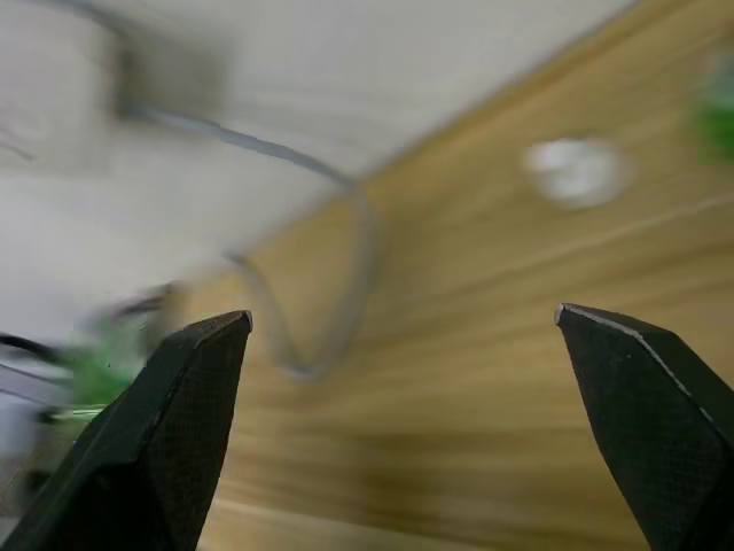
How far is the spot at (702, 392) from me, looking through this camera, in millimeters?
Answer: About 64 millimeters.
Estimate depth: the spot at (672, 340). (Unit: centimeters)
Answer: About 8 centimeters.
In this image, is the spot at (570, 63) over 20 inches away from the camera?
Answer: Nope.
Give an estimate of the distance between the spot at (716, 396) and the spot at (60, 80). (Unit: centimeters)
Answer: About 23 centimeters.
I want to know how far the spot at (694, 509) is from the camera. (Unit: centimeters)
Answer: About 6 centimeters.
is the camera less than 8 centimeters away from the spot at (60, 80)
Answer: Nope.
